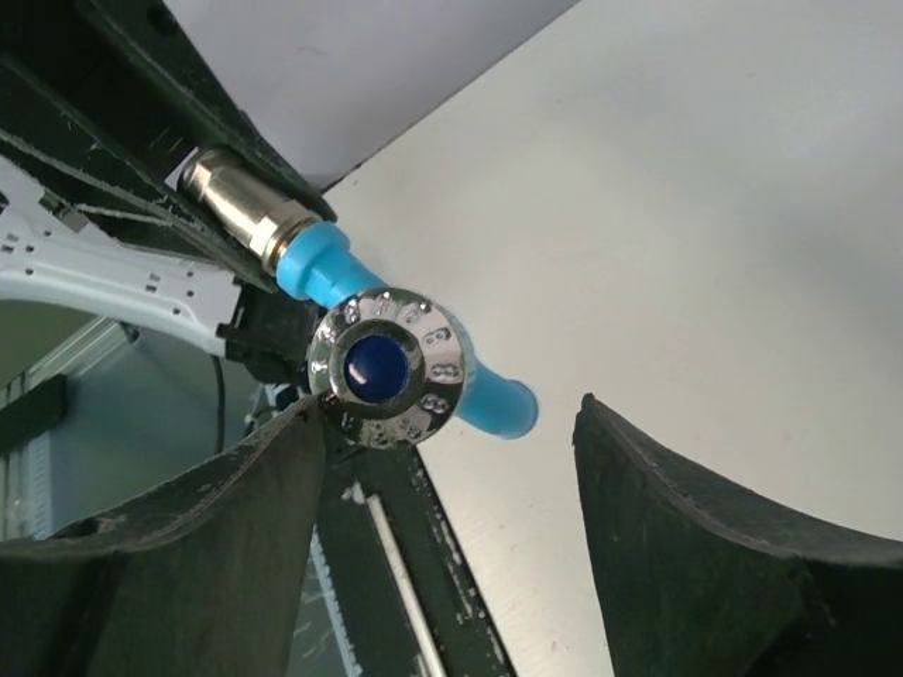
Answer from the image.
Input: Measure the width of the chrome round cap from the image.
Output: 3.7 cm.
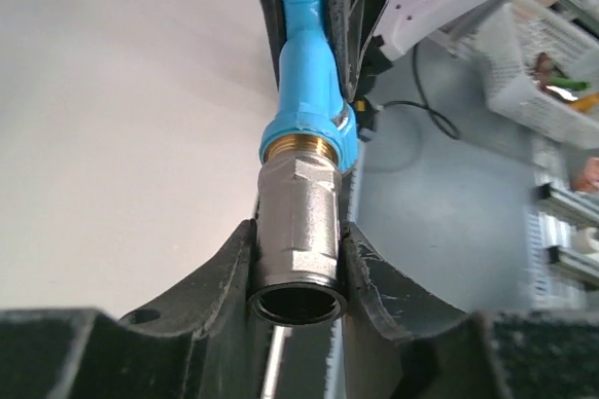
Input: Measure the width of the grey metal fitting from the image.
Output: 2.2 cm.
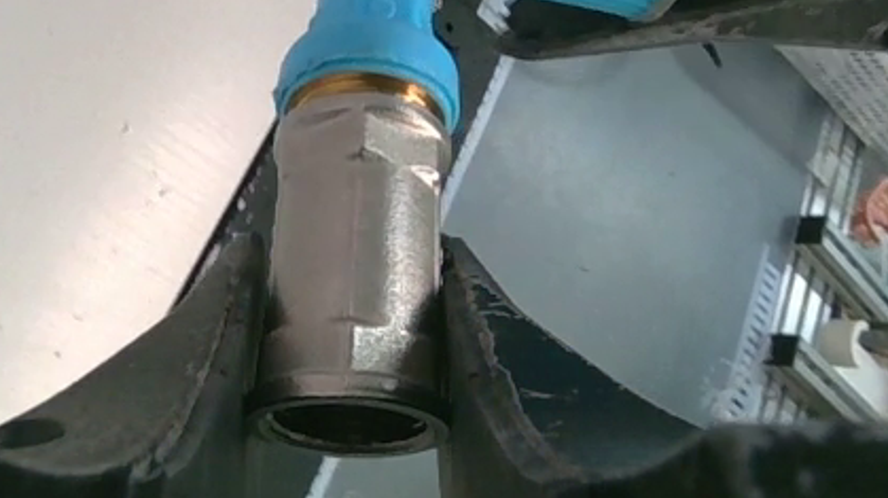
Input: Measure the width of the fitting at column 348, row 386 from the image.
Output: 2.3 cm.
